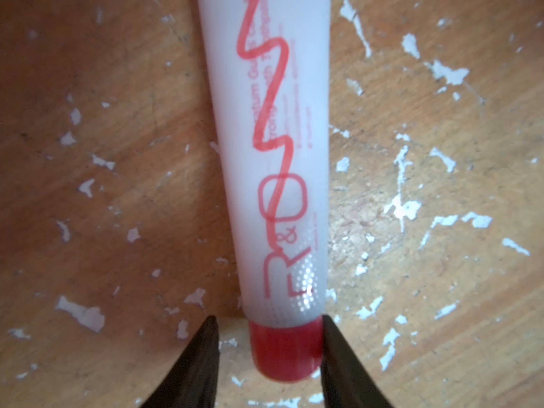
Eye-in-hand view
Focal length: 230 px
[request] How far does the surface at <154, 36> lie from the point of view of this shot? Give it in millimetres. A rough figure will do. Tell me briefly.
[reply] Depth: 76 millimetres.
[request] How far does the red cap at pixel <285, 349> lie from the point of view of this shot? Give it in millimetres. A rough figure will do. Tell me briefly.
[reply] Depth: 82 millimetres.
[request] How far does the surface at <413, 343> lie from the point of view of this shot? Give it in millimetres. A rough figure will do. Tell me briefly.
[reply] Depth: 118 millimetres.
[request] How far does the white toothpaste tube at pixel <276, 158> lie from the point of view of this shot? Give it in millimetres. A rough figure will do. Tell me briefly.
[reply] Depth: 67 millimetres.
